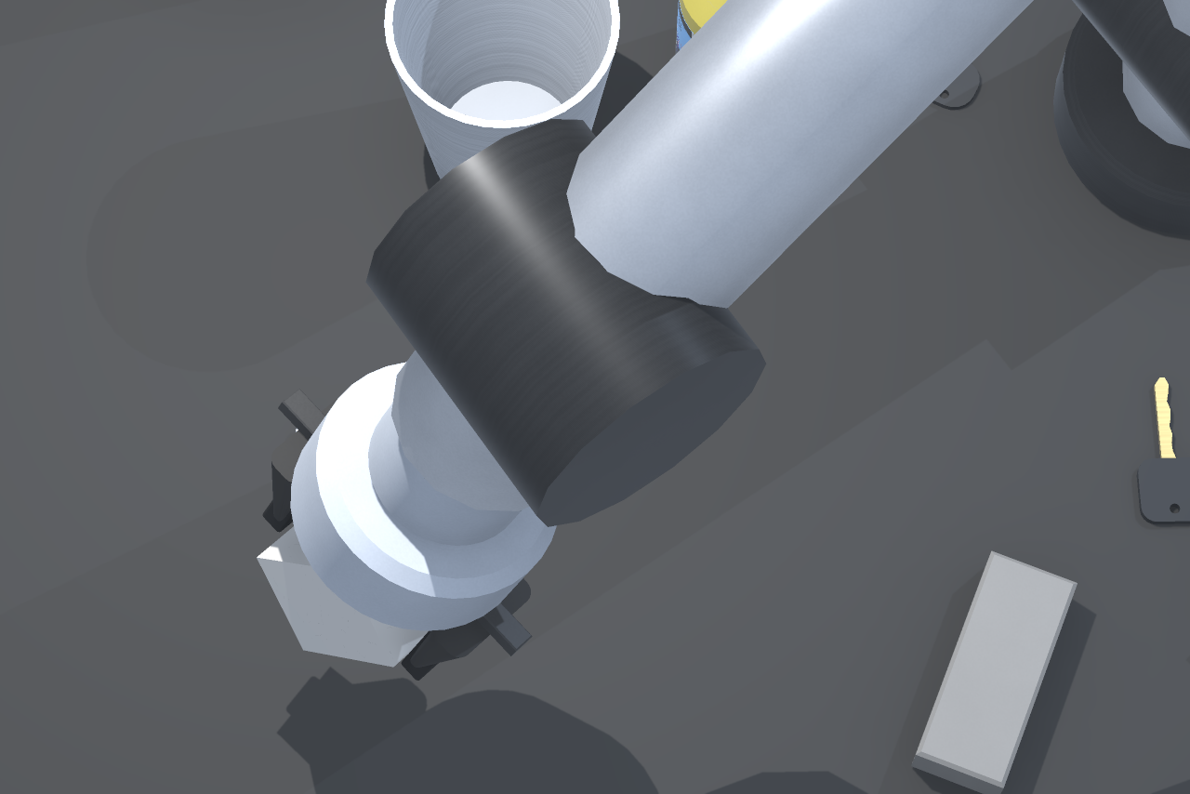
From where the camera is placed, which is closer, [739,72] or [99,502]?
[739,72]

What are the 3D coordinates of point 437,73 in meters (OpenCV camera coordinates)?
(-0.062, -0.127, 1.284)

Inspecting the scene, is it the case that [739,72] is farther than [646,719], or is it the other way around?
[646,719]

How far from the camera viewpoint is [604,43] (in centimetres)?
122.7

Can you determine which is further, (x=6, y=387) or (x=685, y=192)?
(x=6, y=387)

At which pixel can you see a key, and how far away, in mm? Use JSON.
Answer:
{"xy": [1164, 472], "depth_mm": 1262}

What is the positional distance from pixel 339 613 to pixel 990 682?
0.822 feet

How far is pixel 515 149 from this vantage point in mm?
946

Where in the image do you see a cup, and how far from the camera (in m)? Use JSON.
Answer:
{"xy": [498, 67], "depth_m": 1.308}

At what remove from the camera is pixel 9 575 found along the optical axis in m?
1.249

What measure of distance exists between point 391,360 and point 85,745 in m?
0.191

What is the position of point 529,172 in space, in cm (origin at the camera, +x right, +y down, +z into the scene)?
(-1.9, -6.5, 94.4)

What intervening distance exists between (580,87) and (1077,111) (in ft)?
0.640

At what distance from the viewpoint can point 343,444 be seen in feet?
3.460

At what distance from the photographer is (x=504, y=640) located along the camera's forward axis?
1.092m

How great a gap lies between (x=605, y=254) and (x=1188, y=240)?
43.5cm

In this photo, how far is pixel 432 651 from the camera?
3.617 ft

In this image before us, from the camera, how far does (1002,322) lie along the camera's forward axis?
1287 millimetres

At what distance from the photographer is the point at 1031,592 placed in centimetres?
122.7
